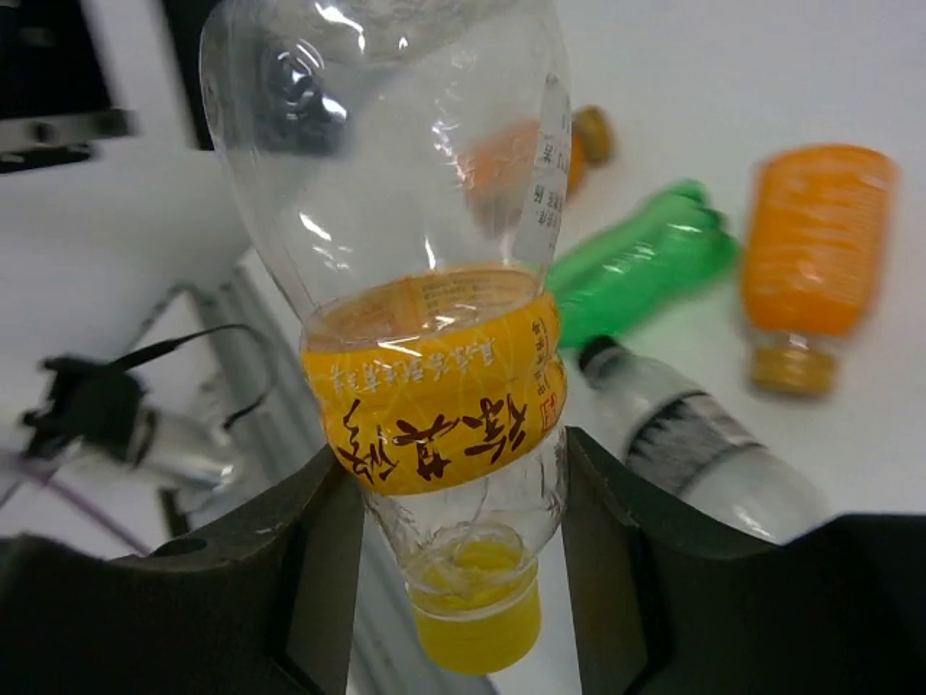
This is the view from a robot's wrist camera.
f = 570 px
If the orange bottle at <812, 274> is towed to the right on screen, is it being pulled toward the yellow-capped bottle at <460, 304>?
no
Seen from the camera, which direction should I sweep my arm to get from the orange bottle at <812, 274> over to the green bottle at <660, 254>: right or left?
left
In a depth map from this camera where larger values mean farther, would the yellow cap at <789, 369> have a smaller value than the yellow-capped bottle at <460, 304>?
no
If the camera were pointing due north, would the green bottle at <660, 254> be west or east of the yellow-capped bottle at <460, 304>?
east
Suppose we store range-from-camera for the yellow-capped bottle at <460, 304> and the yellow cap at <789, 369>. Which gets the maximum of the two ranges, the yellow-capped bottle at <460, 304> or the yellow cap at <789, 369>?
the yellow cap
